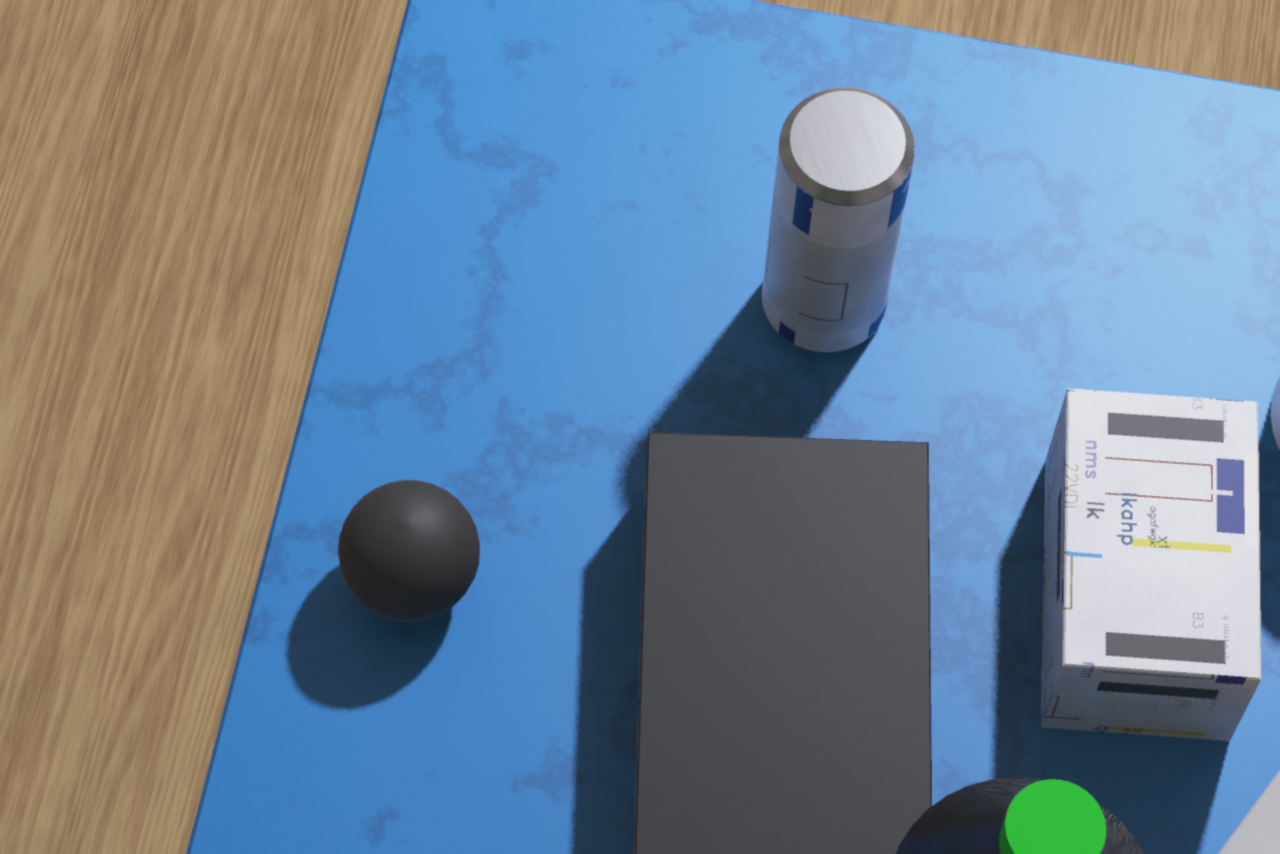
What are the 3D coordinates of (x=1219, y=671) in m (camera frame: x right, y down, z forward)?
(0.221, 0.093, 1.282)

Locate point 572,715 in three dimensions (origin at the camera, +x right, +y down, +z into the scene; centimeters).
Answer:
(-2.7, 11.5, 134.1)

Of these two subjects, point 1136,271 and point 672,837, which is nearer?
point 672,837

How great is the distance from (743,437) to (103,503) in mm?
1045

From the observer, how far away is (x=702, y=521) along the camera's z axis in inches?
51.96

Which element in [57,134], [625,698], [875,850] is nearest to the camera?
[875,850]

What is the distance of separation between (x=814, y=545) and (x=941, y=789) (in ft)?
0.363

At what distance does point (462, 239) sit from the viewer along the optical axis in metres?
1.434

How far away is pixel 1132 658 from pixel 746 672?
148 mm

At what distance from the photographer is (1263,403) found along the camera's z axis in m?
1.408

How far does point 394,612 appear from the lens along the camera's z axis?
132.5cm

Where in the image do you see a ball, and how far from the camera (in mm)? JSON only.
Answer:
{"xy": [408, 550], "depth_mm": 1311}

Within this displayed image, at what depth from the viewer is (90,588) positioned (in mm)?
2269

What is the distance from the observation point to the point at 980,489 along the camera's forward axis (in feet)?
4.554

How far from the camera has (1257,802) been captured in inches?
50.39

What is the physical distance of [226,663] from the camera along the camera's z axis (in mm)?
2247

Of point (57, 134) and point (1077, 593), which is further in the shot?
point (57, 134)

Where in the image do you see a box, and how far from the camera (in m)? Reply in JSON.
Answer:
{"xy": [1151, 565], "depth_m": 1.301}

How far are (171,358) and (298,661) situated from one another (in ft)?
3.363
